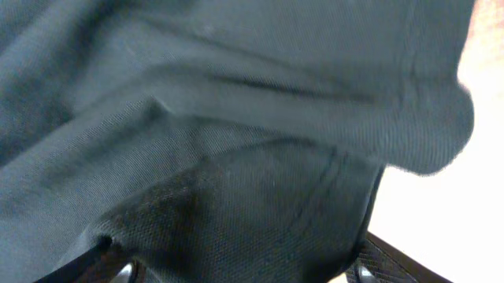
<question>From the jaws, how far left or right is the black garment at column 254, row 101? No need to be exact.</question>
<answer>right: 2 mm</answer>
<question>Forward distance along the gripper's axis, fingertips to the black garment? No need to be exact.</question>
<answer>23 mm</answer>
<question>End effector frame, image vertical: up or down toward the black garment?</question>
<answer>up</answer>
